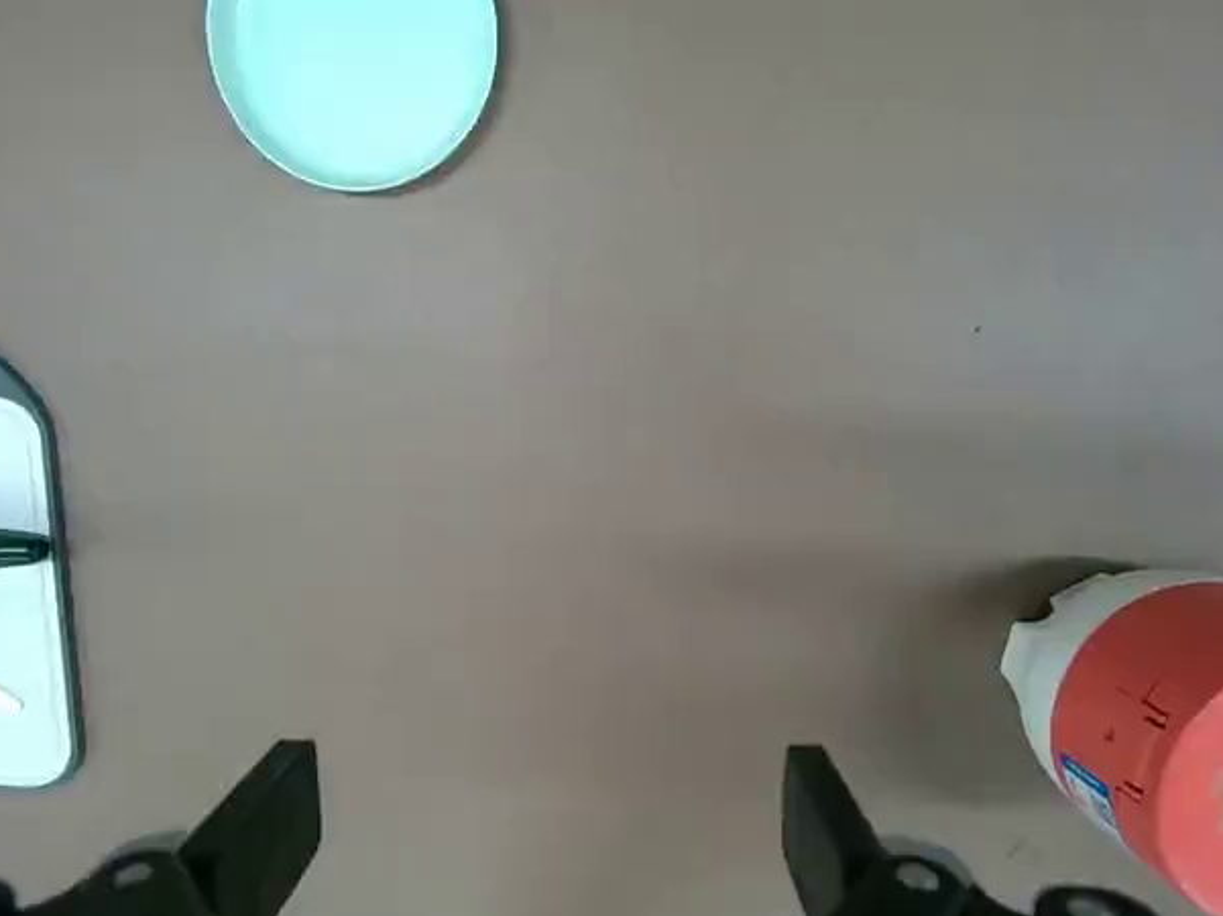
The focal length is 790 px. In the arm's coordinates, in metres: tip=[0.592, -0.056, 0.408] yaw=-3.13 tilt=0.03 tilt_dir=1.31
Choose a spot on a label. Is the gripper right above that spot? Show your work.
Label: pixel (1089, 792)
Going straight down, the gripper lands at: (600, 480)
Error right in the picture ≈ 0.289 m
Error up in the picture ≈ -0.170 m
Picture right, in the arm's axes = (cos(yaw), sin(yaw)) = (cos(-3.13), sin(-3.13)) = (-1.000, -0.012)
Picture up, in the arm's axes = (-sin(yaw), cos(yaw)) = (0.012, -1.000)
Move = error right × picture right + error up × picture up = 0.289 × (-1.000, -0.012) + (-0.170) × (0.012, -1.000) = (-0.291, 0.167) m
Target = tip + move = (0.592, -0.056) + (-0.291, 0.167) = (0.301, 0.111) m
Length of the move = √((-0.291)² + 0.167²) = 0.336 m
Lined up (within 0.02 m)? 0.336 ≥ 0.02, so no
